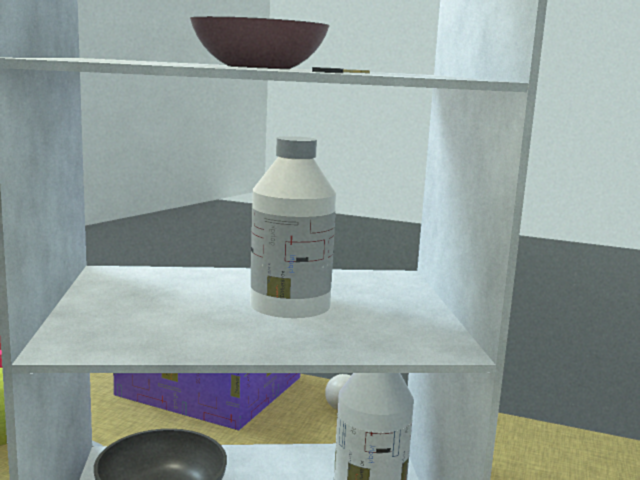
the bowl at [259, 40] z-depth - 459 mm
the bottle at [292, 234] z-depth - 510 mm
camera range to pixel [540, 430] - 756 mm
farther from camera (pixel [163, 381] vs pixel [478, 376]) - Pixel [163, 381]
